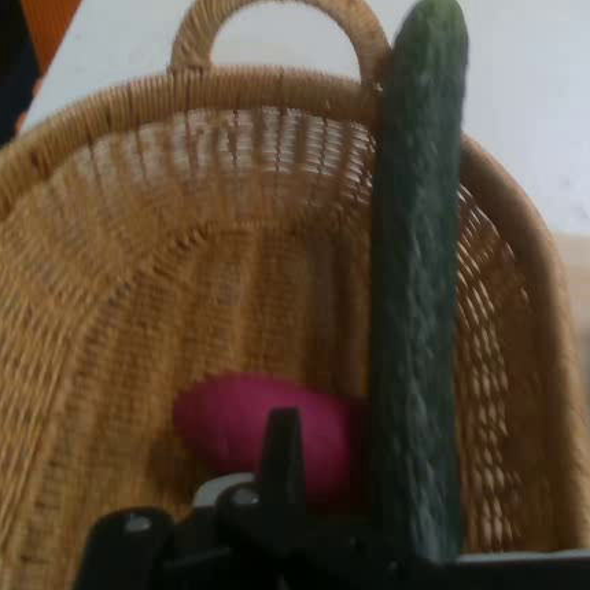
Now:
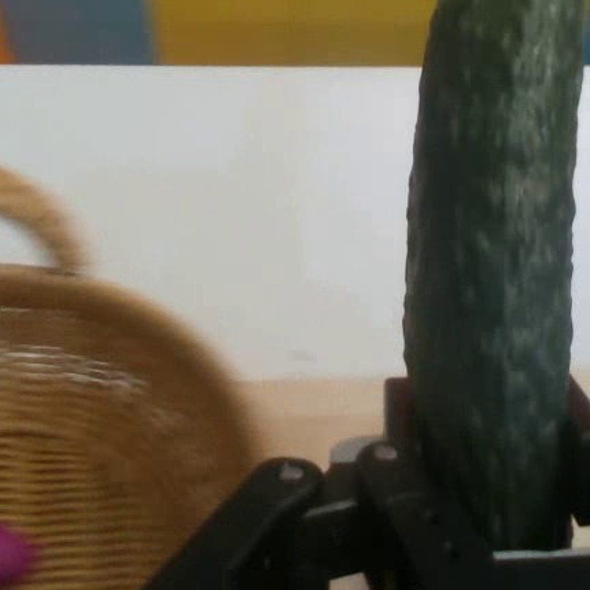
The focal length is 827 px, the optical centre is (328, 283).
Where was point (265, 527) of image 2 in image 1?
on the gripper
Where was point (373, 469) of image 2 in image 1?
on the gripper
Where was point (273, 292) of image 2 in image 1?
hidden
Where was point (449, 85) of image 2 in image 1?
moved
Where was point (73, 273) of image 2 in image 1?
[373, 90]
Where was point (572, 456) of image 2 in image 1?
out of view
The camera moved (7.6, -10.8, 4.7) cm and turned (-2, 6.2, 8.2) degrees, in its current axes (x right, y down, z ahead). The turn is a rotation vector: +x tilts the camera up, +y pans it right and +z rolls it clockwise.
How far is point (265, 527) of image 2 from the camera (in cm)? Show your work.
Match in image 1: it moves with the camera, so can't triangulate
Depth ≈ 11.7 cm
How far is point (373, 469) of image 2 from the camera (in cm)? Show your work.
Match in image 1: it moves with the camera, so can't triangulate
Depth ≈ 12.9 cm
